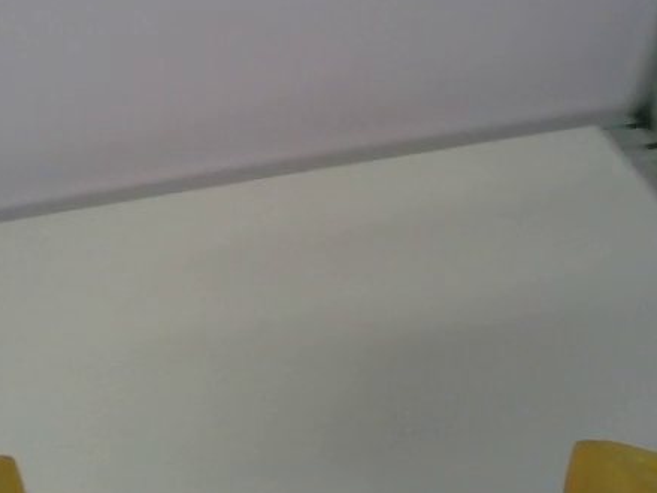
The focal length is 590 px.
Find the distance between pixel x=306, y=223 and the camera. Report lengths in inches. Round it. Roughly 16 inches from the viewpoint.
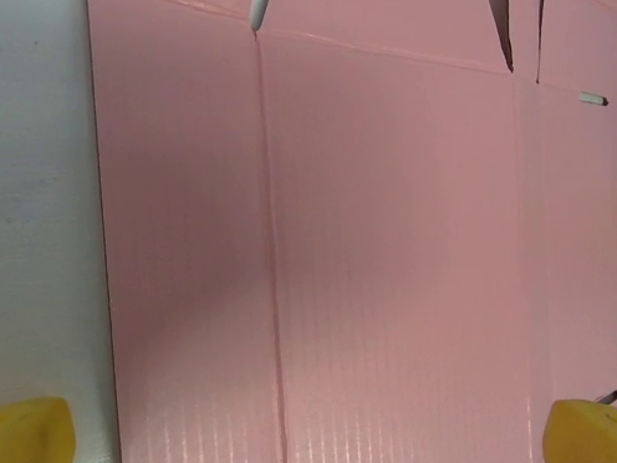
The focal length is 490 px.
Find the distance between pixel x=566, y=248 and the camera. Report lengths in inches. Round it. Roughly 8 inches from the viewpoint.
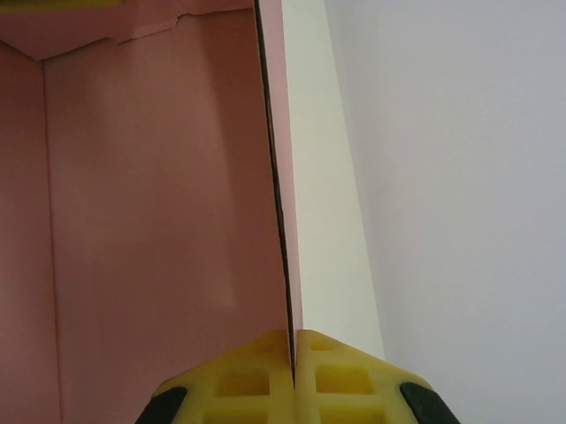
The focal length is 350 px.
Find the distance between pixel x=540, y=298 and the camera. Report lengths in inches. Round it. Roughly 16 inches from the viewpoint.
